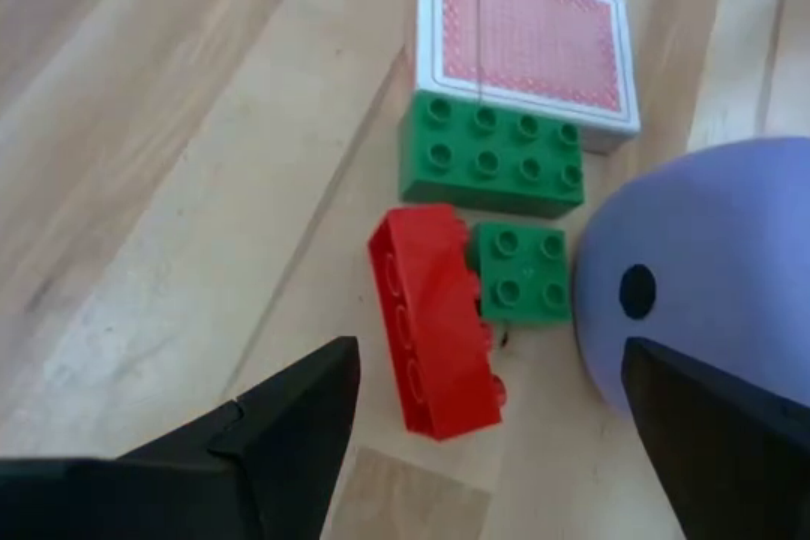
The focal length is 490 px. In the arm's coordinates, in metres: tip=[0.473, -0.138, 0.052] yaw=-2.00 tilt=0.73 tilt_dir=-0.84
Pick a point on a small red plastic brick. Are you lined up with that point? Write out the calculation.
Small red plastic brick: pixel (432, 344)
Going straight down, the gripper lands at: (459, 371)
Gap right in the image: about -0.008 m
Gap up in the image: about 0.007 m
Image right, in the arm's axes = (cos(yaw), sin(yaw)) = (cos(-2.00), sin(-2.00)) = (-0.416, -0.909)
Image up, in the arm's axes = (-sin(yaw), cos(yaw)) = (0.909, -0.416)
Move = gap right * image right + gap up * image up = -0.008 * (-0.416, -0.909) + 0.007 * (0.909, -0.416) = (0.010, 0.004) m
Goal = tip + move = (0.473, -0.138) + (0.010, 0.004) = (0.483, -0.134) m
Length of the move = sqrt(0.010^2 + 0.004^2) = 0.011 m
Lined up (within 0.02 m)? 0.011 < 0.02, so yes
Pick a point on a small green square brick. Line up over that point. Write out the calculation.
Small green square brick: pixel (525, 273)
Going straight down, the gripper lands at: (459, 371)
Gap right in the image: about 0.026 m
Gap up in the image: about 0.034 m
Image right, in the arm's axes = (cos(yaw), sin(yaw)) = (cos(-2.00), sin(-2.00)) = (-0.416, -0.909)
Image up, in the arm's axes = (-sin(yaw), cos(yaw)) = (0.909, -0.416)
Move = gap right * image right + gap up * image up = 0.026 * (-0.416, -0.909) + 0.034 * (0.909, -0.416) = (0.020, -0.038) m
Goal = tip + move = (0.473, -0.138) + (0.020, -0.038) = (0.493, -0.176) m
Length of the move = sqrt(0.020^2 + (-0.038)^2) = 0.043 m
Lined up already (within 0.02 m)? 0.043 >= 0.02, so no
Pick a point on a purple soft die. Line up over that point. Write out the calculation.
Purple soft die: pixel (765, 263)
Going straight down, the gripper lands at: (459, 371)
Gap right in the image: about 0.062 m
Gap up in the image: about 0.023 m
Image right, in the arm's axes = (cos(yaw), sin(yaw)) = (cos(-2.00), sin(-2.00)) = (-0.416, -0.909)
Image up, in the arm's axes = (-sin(yaw), cos(yaw)) = (0.909, -0.416)
Move = gap right * image right + gap up * image up = 0.062 * (-0.416, -0.909) + 0.023 * (0.909, -0.416) = (-0.005, -0.066) m
Goal = tip + move = (0.473, -0.138) + (-0.005, -0.066) = (0.468, -0.204) m
Length of the move = sqrt((-0.005)^2 + (-0.066)^2) = 0.066 m
Lined up already (within 0.02 m)? 0.066 >= 0.02, so no
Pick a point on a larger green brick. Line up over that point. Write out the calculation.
Larger green brick: pixel (494, 146)
Going straight down, the gripper lands at: (459, 371)
Gap right in the image: about 0.015 m
Gap up in the image: about 0.077 m
Image right, in the arm's axes = (cos(yaw), sin(yaw)) = (cos(-2.00), sin(-2.00)) = (-0.416, -0.909)
Image up, in the arm's axes = (-sin(yaw), cos(yaw)) = (0.909, -0.416)
Move = gap right * image right + gap up * image up = 0.015 * (-0.416, -0.909) + 0.077 * (0.909, -0.416) = (0.064, -0.046) m
Goal = tip + move = (0.473, -0.138) + (0.064, -0.046) = (0.537, -0.184) m
Length of the move = sqrt(0.064^2 + (-0.046)^2) = 0.079 m
Lined up already (within 0.02 m)? 0.079 >= 0.02, so no
